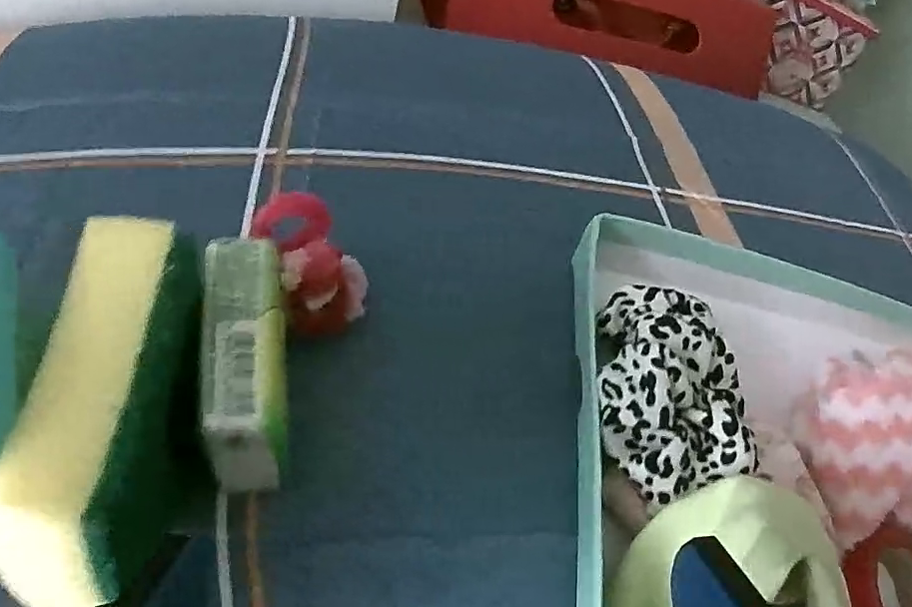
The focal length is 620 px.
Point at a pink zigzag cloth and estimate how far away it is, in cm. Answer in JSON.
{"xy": [889, 428], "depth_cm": 18.4}
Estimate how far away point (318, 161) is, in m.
0.265
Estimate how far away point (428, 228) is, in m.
0.256
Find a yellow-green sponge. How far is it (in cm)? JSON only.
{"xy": [90, 408], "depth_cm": 11.5}
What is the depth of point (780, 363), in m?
0.253
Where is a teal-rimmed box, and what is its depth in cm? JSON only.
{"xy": [584, 388], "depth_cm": 20.7}
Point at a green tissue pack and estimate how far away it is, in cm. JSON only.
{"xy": [245, 368], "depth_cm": 15.6}
